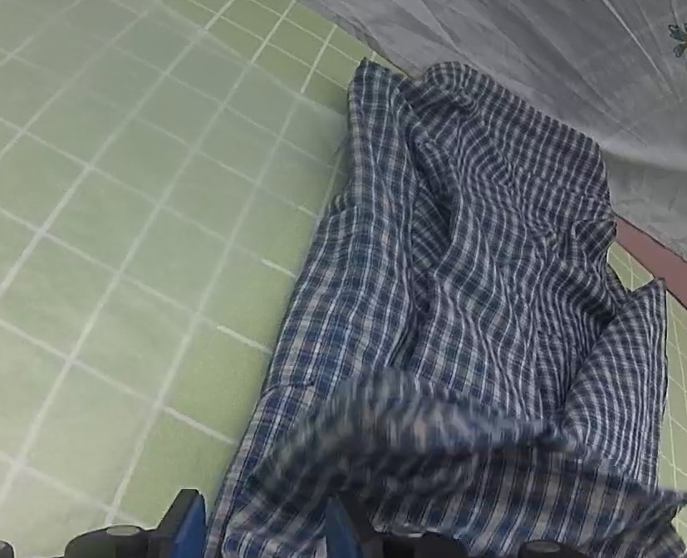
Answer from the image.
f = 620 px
Quick one: the spot at x=432, y=92 or the spot at x=167, y=231, which is farther out from the camera?
spot at x=432, y=92
Quick one: the spot at x=85, y=435 or the spot at x=410, y=264, which is farther out from the camera?
spot at x=410, y=264
Quick one: the spot at x=60, y=415 or the spot at x=280, y=257, which is farther out from the camera?
spot at x=280, y=257
Let me check the distance from the spot at x=60, y=415 to the spot at x=410, y=264. In m, please. Digits only.
0.193
Work out how far the spot at x=522, y=68 is from the spot at x=280, y=257. In m, please. Digits only.
0.310
For this image, determine the depth of the spot at x=522, y=68. In m, please. Digits only.
0.486
